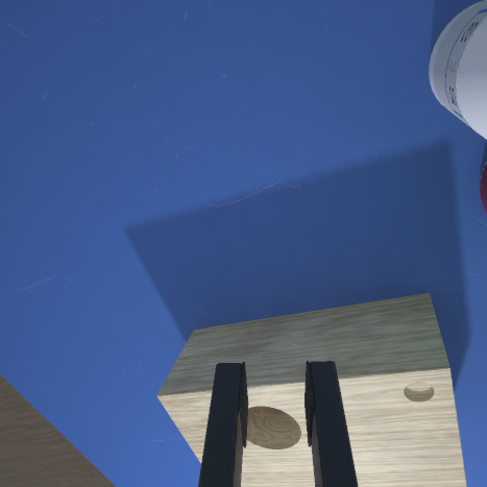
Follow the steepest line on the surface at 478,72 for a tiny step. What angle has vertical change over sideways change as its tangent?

Around 61°

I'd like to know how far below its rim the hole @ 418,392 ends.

Around 0.4 centimeters

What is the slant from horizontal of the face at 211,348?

Around 90°

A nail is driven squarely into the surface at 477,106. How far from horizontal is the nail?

Around 29°

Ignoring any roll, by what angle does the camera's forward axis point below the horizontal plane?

Around 59°

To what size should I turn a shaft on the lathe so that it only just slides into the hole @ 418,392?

Around 1.7 centimeters

